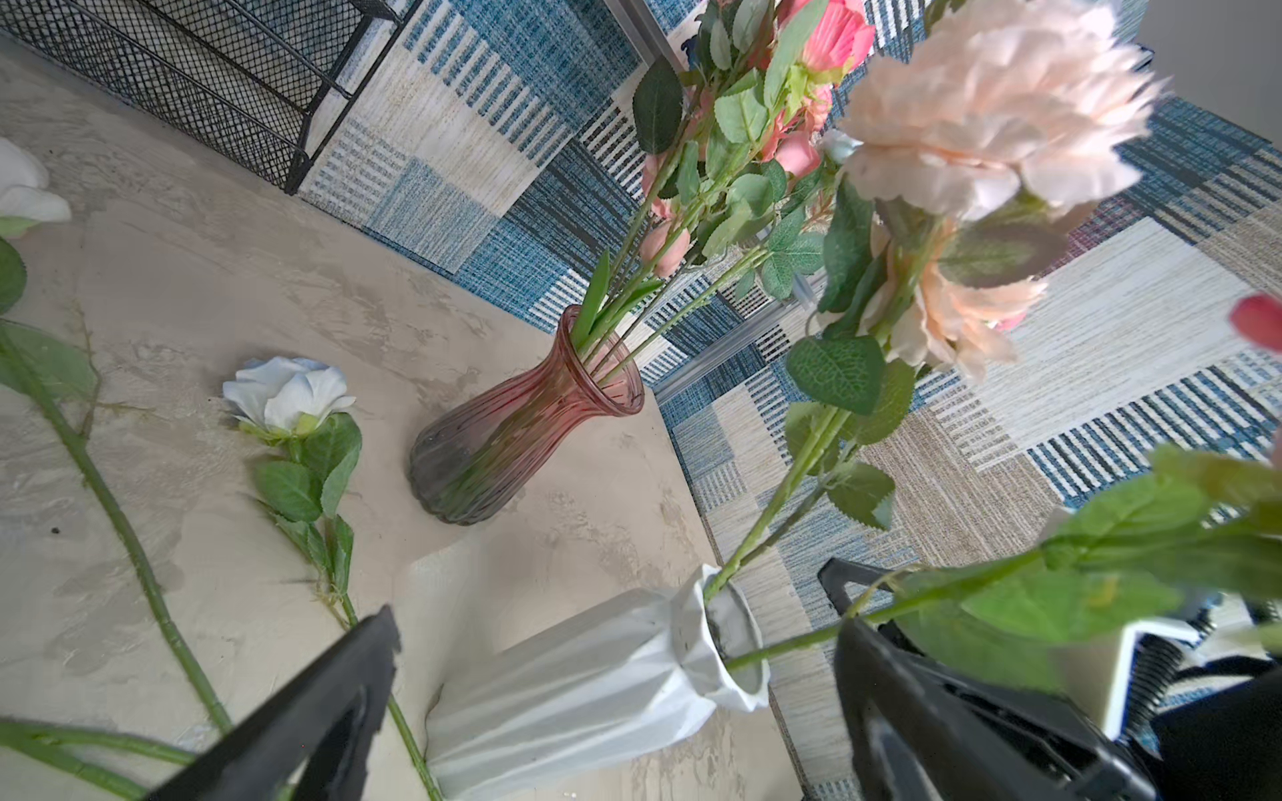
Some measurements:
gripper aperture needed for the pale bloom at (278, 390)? 51 millimeters.
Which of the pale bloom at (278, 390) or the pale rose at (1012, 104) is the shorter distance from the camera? The pale rose.
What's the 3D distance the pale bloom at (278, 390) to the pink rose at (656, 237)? 293 millimeters.
